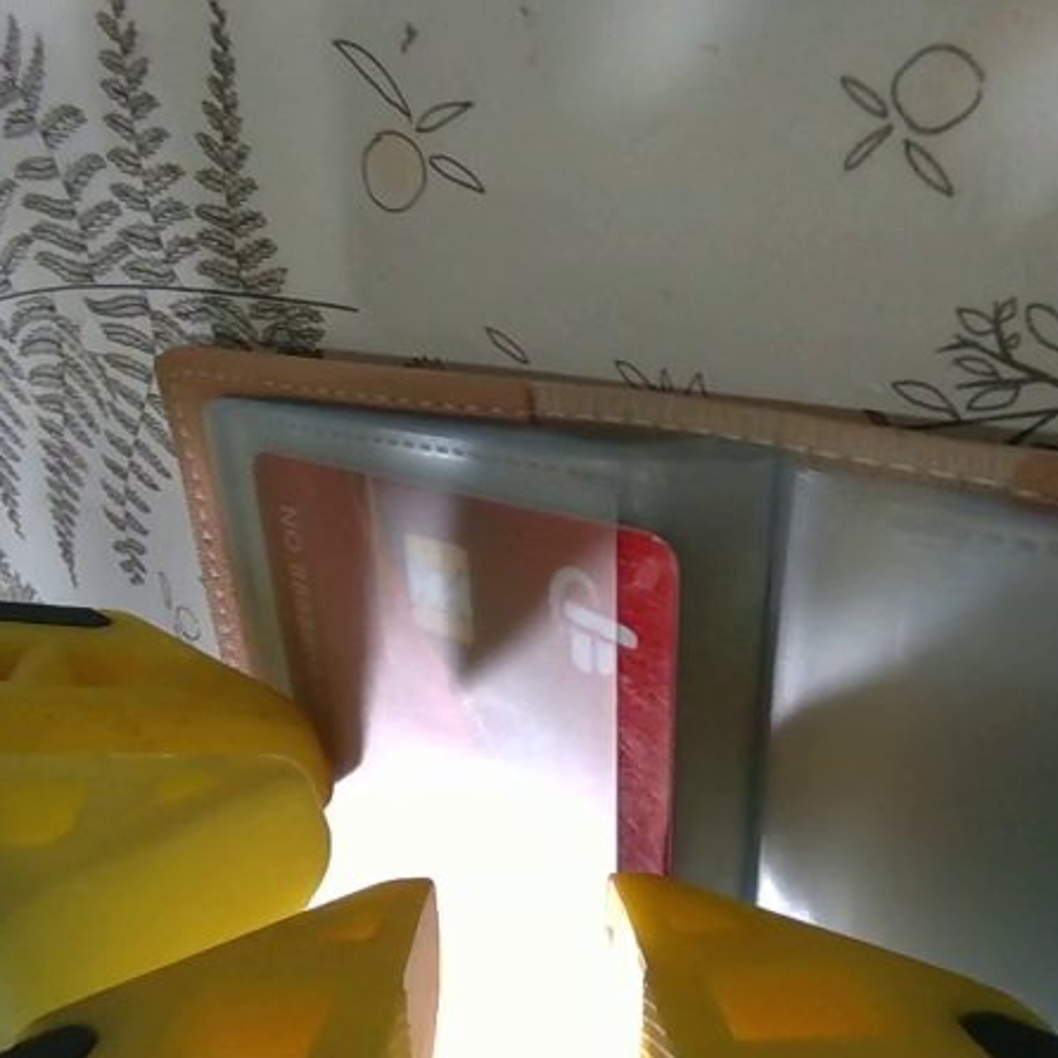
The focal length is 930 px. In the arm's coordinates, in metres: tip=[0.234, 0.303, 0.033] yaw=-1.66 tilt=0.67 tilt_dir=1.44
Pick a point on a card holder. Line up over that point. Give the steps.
Card holder: at (971, 712)
Going straight down, the gripper lands at: (581, 865)
Offset right in the image ≈ 0.034 m
Offset up in the image ≈ 0.028 m
Image right, in the arm's axes = (cos(yaw), sin(yaw)) = (cos(-1.66), sin(-1.66)) = (-0.089, -0.996)
Image up, in the arm's axes = (-sin(yaw), cos(yaw)) = (0.996, -0.089)
Move = offset right * image right + offset up * image up = 0.034 * (-0.089, -0.996) + 0.028 * (0.996, -0.089) = (0.025, -0.036) m
Target = tip + move = (0.234, 0.303) + (0.025, -0.036) = (0.259, 0.267) m
Distance to move = sqrt(0.025^2 + (-0.036)^2) = 0.044 m
Lined up before moving (within 0.02 m)? 0.044 >= 0.02, so no
